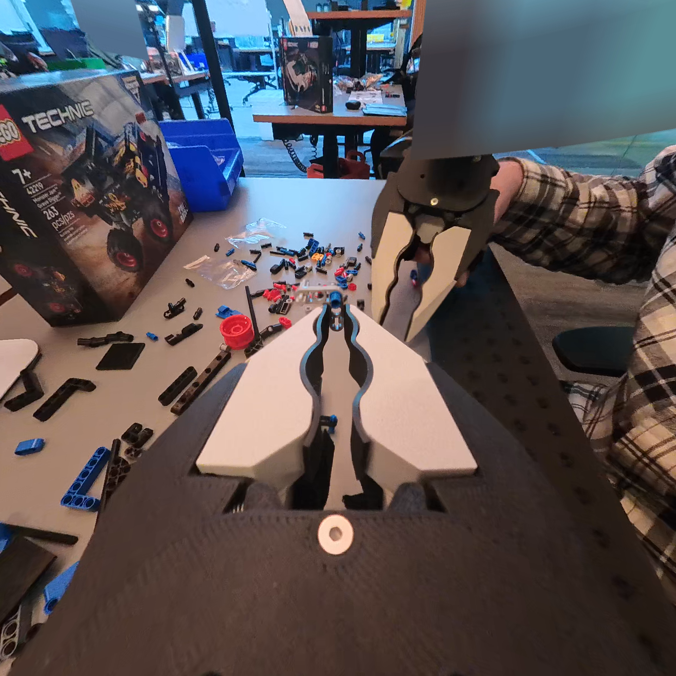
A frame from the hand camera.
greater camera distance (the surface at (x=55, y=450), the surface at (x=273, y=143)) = The surface at (x=273, y=143)
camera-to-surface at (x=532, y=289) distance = 149.2 centimeters
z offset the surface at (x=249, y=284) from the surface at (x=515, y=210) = 6.7 centimeters
